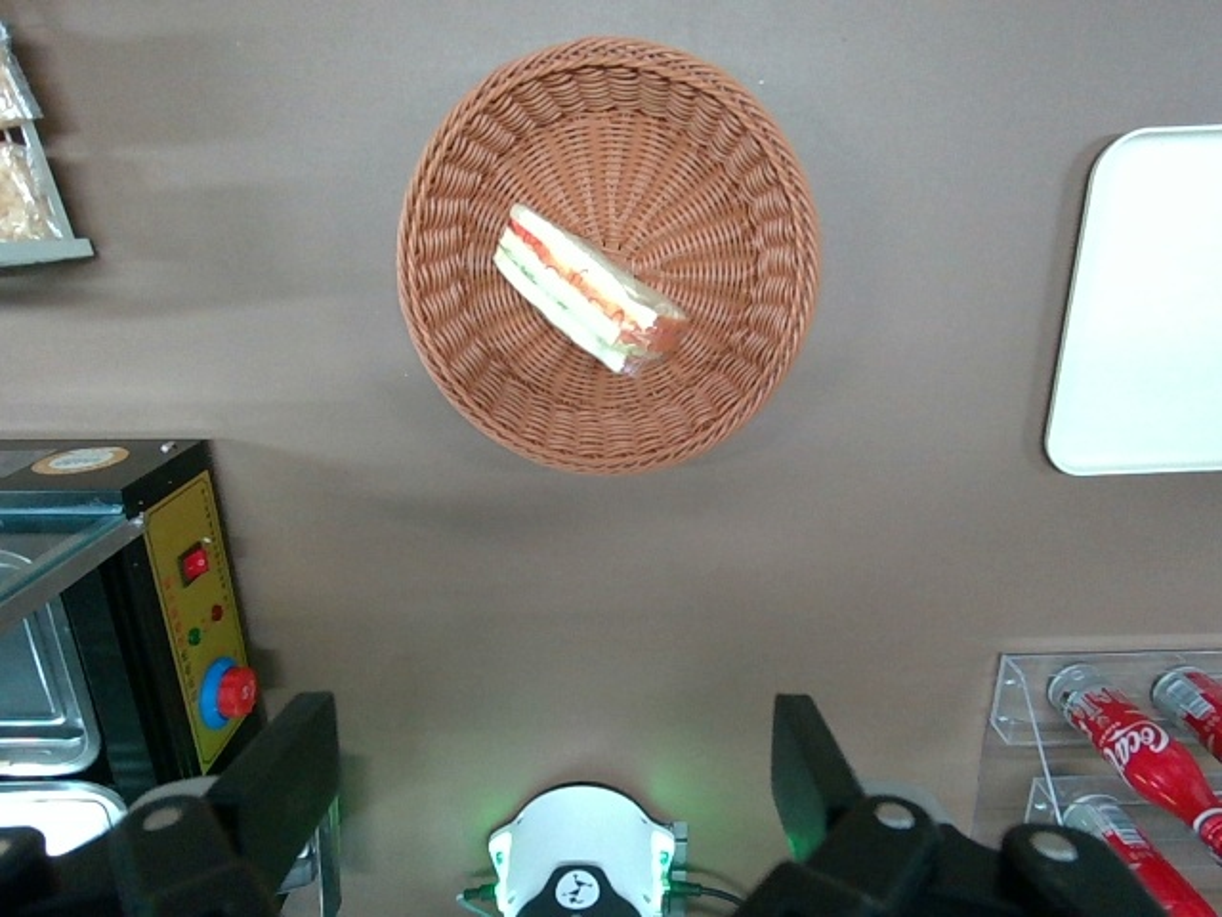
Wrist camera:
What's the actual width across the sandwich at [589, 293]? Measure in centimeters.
~5.4 centimeters
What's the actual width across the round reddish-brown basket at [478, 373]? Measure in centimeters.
~29.0 centimeters
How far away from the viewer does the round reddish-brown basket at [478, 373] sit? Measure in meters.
~0.562 meters
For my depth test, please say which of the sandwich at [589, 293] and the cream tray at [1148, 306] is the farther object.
the cream tray
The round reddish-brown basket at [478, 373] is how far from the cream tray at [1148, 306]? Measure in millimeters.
~523 millimeters
